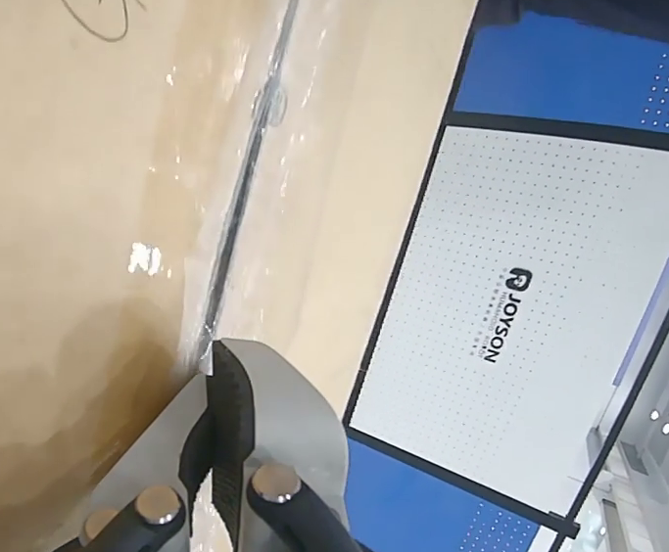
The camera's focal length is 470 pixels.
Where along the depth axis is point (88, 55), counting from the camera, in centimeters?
7.1 cm.

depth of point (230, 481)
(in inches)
3.7 in.

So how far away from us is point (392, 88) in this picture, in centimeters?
17.9 cm.

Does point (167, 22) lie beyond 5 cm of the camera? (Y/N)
Y.

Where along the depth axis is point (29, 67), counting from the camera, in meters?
0.063 m.

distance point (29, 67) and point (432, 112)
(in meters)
0.177 m.

